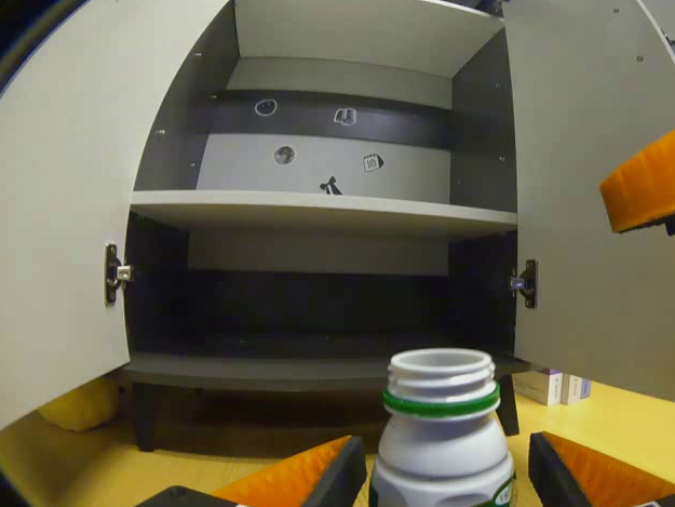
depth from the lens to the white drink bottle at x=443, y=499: 85 mm
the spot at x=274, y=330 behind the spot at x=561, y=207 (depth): 307 mm
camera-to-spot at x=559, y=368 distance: 284 mm
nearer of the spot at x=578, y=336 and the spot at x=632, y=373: The spot at x=632, y=373
